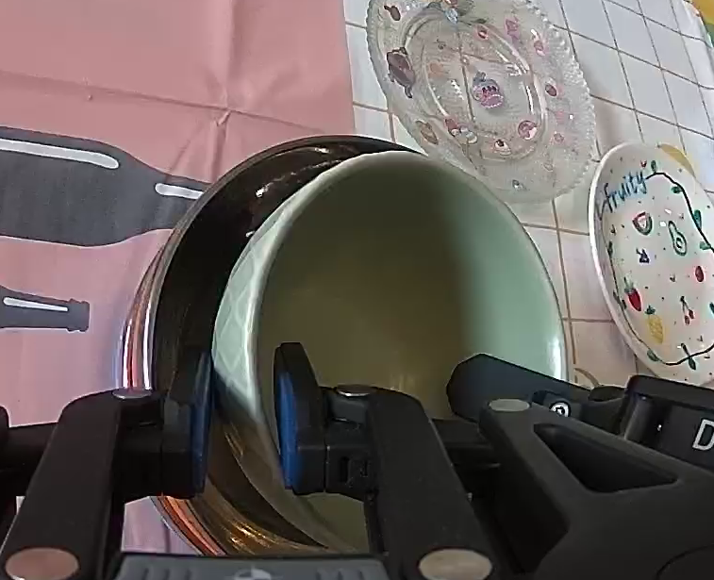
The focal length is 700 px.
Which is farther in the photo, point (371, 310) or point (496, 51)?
point (496, 51)

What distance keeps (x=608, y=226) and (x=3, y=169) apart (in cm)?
29.7

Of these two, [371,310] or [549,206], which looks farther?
[549,206]

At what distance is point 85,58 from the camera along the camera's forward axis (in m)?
0.256

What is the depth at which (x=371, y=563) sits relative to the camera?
0.065 m

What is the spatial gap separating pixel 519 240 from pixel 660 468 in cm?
10.1

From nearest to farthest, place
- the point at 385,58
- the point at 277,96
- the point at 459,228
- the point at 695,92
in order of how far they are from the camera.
the point at 459,228
the point at 277,96
the point at 385,58
the point at 695,92

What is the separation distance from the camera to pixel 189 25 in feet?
0.928

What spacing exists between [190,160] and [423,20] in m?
0.159

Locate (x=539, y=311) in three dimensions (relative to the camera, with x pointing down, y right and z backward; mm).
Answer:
(6, 48, -182)

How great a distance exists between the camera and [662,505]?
0.073 meters

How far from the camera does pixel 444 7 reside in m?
0.358

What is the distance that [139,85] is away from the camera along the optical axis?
26.4 cm

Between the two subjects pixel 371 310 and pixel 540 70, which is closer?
pixel 371 310

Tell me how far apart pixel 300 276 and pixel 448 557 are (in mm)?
116

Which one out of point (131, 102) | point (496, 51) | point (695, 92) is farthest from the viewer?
point (695, 92)

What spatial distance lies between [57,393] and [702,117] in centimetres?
46.3

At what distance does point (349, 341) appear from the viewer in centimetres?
18.7

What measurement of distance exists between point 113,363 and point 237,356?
0.385 feet

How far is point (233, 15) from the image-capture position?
29.6 centimetres

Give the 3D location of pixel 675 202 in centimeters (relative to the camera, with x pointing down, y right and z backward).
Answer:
(-4.8, 20.0, -40.5)

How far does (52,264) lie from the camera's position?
0.230 m

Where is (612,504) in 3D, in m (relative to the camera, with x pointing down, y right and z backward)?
(0.025, 0.029, -0.074)
